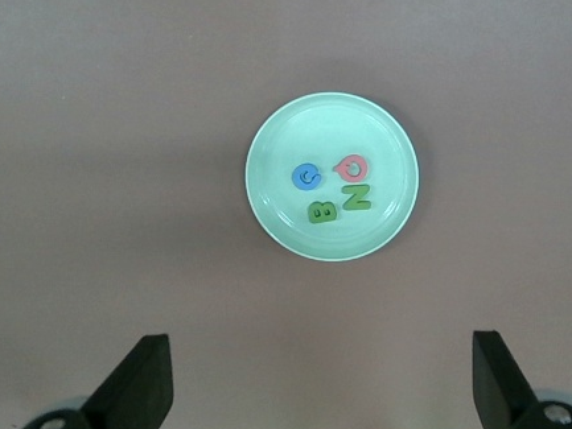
For a two-finger grasp, how wide is the pale mint green plate (cm)? Tell me briefly.
About 19.8cm.
